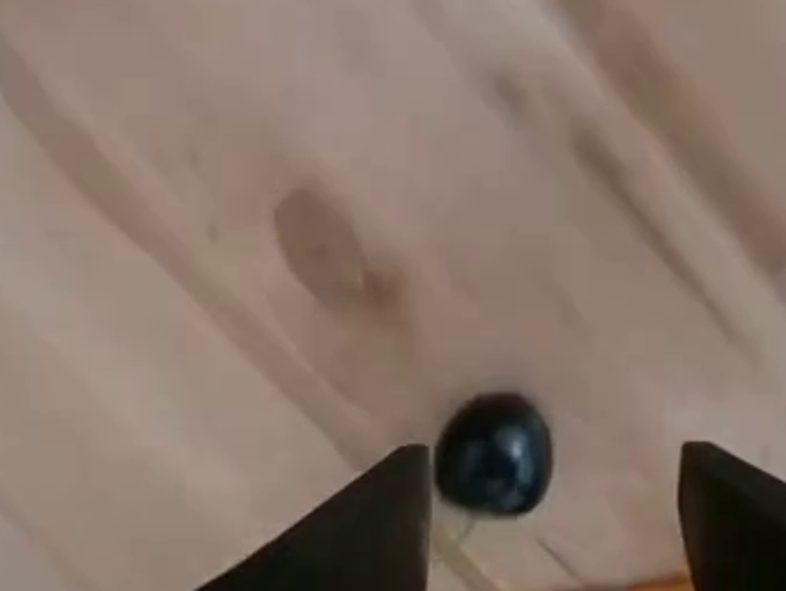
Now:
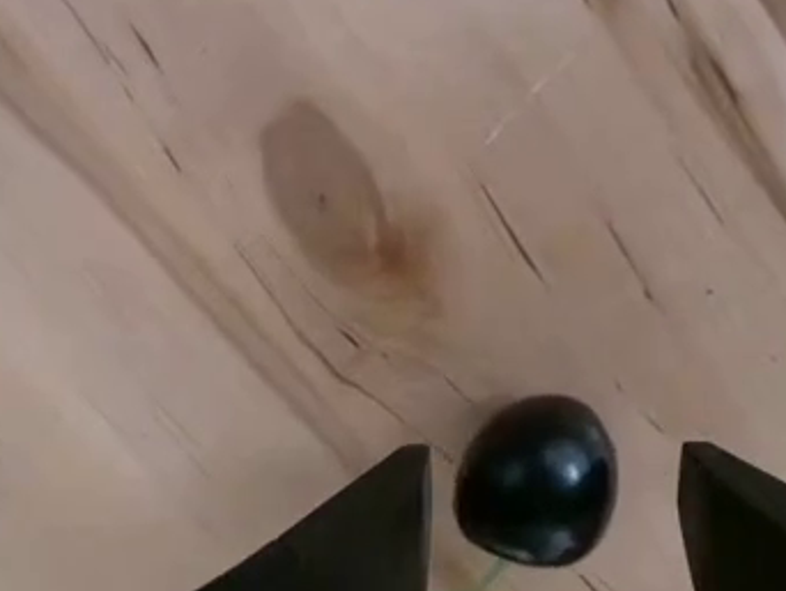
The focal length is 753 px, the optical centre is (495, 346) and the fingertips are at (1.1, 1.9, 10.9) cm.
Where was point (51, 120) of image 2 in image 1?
[124, 211]
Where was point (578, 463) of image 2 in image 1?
[522, 443]
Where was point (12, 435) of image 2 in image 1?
[95, 446]
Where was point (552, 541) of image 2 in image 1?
[507, 507]
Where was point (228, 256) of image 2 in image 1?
[255, 304]
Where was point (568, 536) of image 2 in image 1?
[520, 502]
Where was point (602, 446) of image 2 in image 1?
[541, 429]
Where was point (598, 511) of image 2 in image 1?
[541, 481]
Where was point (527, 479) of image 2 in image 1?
[484, 457]
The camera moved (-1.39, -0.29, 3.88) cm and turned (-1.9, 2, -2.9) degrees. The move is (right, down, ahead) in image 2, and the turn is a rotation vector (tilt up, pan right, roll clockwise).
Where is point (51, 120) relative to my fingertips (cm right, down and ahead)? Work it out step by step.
In image 1: (124, 211)
Lens distortion: small
With the camera's turn undone = (124, 211) rotated by (1.9, -2, 2.9) degrees = (96, 163)
Parallax in x = 96 − 51 = 45 px
Pixels from centre = 96 − 495 = -399 px
Depth = (focal length × move right − pixels from centre × move ahead) ÷ parallax = (753 × (-1.39) − (-399) × 3.88) ÷ 45 = (-1046.67 − (-1548.12)) ÷ 45 = 501.45 ÷ 45 = 11.1 cm
Right of the camera = (x − centre x) × depth ÷ focal length = (51 − 495) × 11.1 ÷ 753 = -6.5 cm
Down from the camera = (y − centre y) × depth ÷ focal length = (120 − 346) × 11.1 ÷ 753 = -3.3 cm
From the fingertips = (right, down, depth) − fingertips = (-6.5, -3.3, 11.1) − (1.1, 1.9, 10.9) = (-7.6, -5.2, 0.2) cm
Would the fingertips close on that exact spot? no
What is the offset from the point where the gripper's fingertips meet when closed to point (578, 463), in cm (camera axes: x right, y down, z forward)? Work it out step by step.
In image 1: (522, 443)
Lens distortion: small
With the camera's turn undone = (522, 443) rotated by (1.9, -2, 2.9) degrees = (491, 418)
Parallax in x = 491 − 578 = -87 px
Pixels from centre = 491 − 495 = -4 px
Depth = (focal length × move right − pixels from centre × move ahead) ÷ parallax = (753 × (-1.39) − (-4) × 3.88) ÷ (-87) = (-1046.67 − (-15.52)) ÷ (-87) = -1031.15 ÷ (-87) = 11.9 cm
Right of the camera = (x − centre x) × depth ÷ focal length = (578 − 495) × 11.9 ÷ 753 = 1.3 cm
Down from the camera = (y − centre y) × depth ÷ focal length = (463 − 346) × 11.9 ÷ 753 = 1.8 cm
From the fingertips = (right, down, depth) − fingertips = (1.3, 1.8, 11.9) − (1.1, 1.9, 10.9) = (0.2, -0.1, 1.0) cm
Would the fingertips close on that exact spot? maybe
